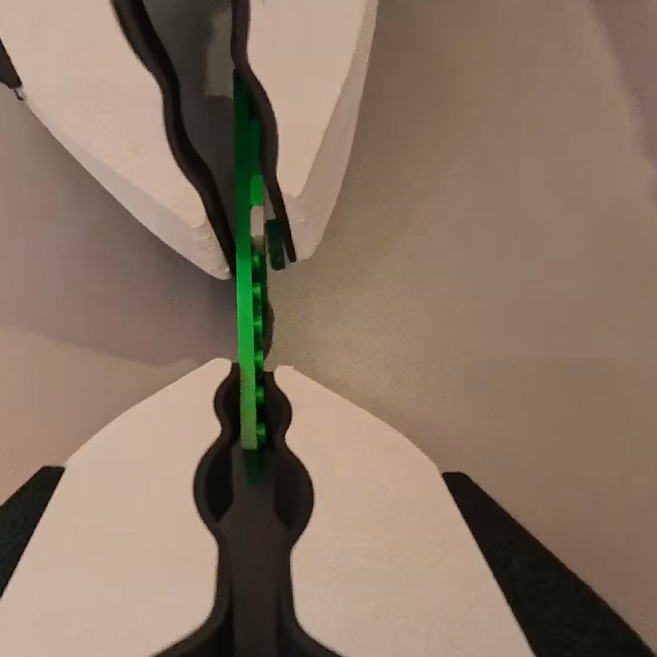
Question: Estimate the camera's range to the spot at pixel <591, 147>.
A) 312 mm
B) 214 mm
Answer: B) 214 mm

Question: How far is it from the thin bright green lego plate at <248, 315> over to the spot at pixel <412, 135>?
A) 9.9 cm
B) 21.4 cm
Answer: A) 9.9 cm

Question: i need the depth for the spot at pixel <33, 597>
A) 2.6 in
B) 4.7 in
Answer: A) 2.6 in

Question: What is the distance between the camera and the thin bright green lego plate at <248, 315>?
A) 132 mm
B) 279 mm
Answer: A) 132 mm

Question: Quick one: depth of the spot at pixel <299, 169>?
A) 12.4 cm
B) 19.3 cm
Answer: A) 12.4 cm

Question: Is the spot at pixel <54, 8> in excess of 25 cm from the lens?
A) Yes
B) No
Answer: B) No

